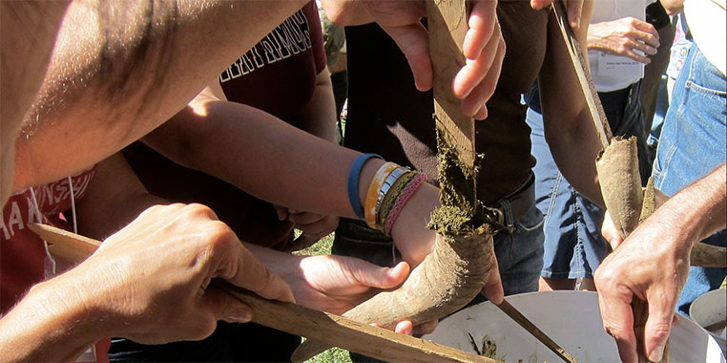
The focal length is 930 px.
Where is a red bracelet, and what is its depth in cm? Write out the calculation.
Pixel: (403, 202)
Endpoints: (384, 233), (421, 173)
Apparent span = √((421 - 384)² + (233 - 173)²) = 70 px
Physical span ≈ 6.8 cm
Distance = focal length · physical span / apparent span = 930 · 6.8 / 70 = 90.3 cm
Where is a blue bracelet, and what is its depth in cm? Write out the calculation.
Pixel: (356, 182)
Endpoints: (356, 215), (362, 154)
Apparent span = √((362 - 356)² + (215 - 154)²) = 61 px
Physical span ≈ 6.0 cm
Distance = focal length · physical span / apparent span = 930 · 6.0 / 61 = 91.5 cm
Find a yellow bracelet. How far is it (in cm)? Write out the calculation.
Pixel: (375, 193)
Endpoints: (366, 224), (386, 162)
Apparent span = √((386 - 366)² + (224 - 162)²) = 65 px
Physical span ≈ 6.3 cm
Distance = focal length · physical span / apparent span = 930 · 6.3 / 65 = 90.1 cm
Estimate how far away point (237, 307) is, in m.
0.788
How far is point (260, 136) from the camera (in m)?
0.946
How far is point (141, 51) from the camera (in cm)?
72.0
